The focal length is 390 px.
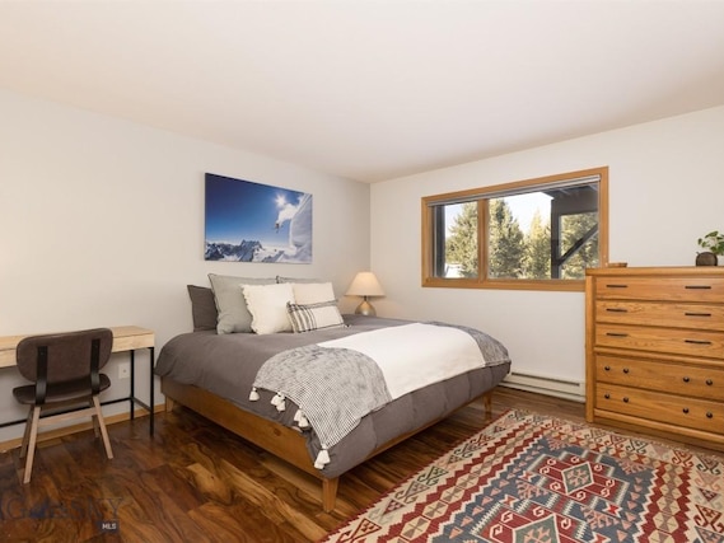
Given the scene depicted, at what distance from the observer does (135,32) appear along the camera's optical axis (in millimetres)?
1958

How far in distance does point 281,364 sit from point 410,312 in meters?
2.71

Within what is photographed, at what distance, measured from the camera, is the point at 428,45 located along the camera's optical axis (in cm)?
201

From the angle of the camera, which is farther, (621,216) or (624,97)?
(621,216)

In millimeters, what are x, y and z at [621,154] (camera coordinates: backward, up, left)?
(-3100, 960, -2133)

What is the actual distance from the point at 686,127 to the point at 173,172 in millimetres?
4037

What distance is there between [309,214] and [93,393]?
8.58 feet

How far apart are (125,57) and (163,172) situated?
1186mm

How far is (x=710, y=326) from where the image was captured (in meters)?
2.37

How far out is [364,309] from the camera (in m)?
4.50

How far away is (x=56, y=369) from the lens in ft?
7.27

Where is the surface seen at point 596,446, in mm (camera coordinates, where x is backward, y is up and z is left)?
(-2433, -1128, -1506)

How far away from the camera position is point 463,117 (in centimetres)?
291

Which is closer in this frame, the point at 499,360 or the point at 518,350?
the point at 499,360

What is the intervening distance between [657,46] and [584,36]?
43cm

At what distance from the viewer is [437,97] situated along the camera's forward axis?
2.58 metres

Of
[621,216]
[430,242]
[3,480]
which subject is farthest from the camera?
[430,242]

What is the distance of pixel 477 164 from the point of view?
4.03m

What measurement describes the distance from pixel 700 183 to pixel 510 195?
4.85 feet

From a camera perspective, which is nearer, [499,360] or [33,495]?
[33,495]

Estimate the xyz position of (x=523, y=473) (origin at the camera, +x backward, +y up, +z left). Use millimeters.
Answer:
(-2128, -1128, -904)

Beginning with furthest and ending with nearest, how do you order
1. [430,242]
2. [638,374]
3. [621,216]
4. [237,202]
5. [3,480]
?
[430,242]
[237,202]
[621,216]
[638,374]
[3,480]

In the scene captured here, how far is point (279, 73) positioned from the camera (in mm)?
2310
